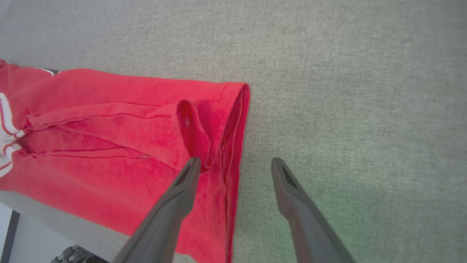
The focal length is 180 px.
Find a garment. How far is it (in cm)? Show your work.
Position in the image: (109, 121)
Edges: (110, 228), (125, 75)
Size in pixels = √((125 - 110)² + (228 - 75)²) = 154 px
Physical size ≈ 13.9 cm
Depth = focal length × physical size / size in pixels = 180 × 13.9 / 154 = 16.2 cm
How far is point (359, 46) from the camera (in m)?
0.124
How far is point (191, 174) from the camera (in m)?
0.090
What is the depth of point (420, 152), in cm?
10.2
